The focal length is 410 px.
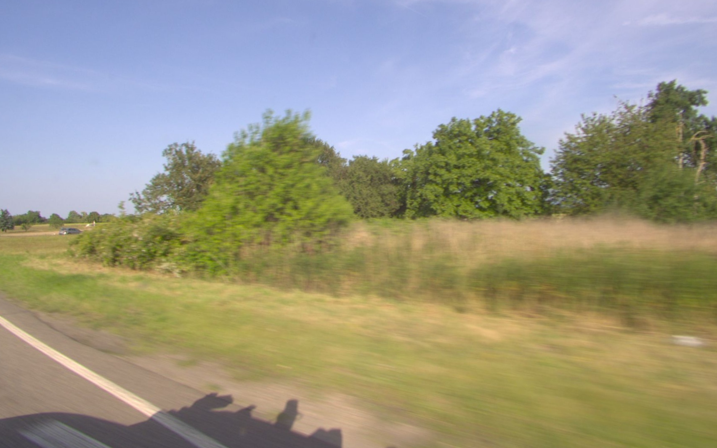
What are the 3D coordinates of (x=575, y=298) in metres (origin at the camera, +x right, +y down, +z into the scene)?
(3.29, 1.09, 6.34)

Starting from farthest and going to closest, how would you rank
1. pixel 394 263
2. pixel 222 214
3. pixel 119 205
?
pixel 119 205
pixel 222 214
pixel 394 263

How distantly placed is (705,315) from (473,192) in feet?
104

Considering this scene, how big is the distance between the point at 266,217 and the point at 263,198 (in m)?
0.62

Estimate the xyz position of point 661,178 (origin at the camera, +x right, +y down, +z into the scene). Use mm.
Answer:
(18367, -2673, 25485)

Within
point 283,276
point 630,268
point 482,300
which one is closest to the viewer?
point 630,268

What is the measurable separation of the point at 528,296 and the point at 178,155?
24.9 m

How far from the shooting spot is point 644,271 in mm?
6171

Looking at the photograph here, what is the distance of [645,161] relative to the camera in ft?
96.3

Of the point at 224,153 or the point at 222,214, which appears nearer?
the point at 222,214

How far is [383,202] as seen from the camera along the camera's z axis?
4498cm

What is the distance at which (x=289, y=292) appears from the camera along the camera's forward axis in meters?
9.47

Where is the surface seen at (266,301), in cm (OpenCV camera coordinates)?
(-180, 146, 806)

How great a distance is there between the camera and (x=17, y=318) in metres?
6.64

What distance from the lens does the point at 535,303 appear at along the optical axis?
22.2 feet

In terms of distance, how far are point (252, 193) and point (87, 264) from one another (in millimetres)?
7583

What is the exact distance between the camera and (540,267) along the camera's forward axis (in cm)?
715

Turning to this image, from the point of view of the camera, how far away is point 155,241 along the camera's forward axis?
14021mm

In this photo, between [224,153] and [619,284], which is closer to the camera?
[619,284]

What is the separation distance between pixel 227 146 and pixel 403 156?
37958 millimetres

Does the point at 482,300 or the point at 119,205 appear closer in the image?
the point at 482,300

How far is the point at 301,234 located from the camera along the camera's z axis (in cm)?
1168

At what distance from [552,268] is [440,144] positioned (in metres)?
32.2
